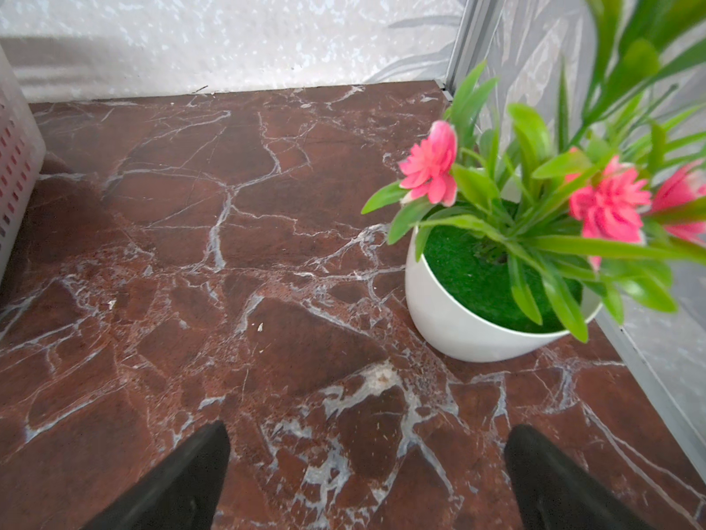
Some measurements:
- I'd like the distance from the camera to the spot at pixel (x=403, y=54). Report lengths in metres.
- 0.403 metres from the camera.
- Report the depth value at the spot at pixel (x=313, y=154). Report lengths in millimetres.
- It's roughly 303 millimetres from the lens.
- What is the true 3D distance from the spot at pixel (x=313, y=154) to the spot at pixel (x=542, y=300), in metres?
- Roughly 0.247 metres in a straight line.
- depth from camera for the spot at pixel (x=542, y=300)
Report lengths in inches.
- Its depth is about 4.8 inches.
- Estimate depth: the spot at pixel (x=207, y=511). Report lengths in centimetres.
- I'd estimate 8.5 centimetres.
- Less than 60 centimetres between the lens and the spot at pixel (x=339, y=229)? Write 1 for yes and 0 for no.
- 1
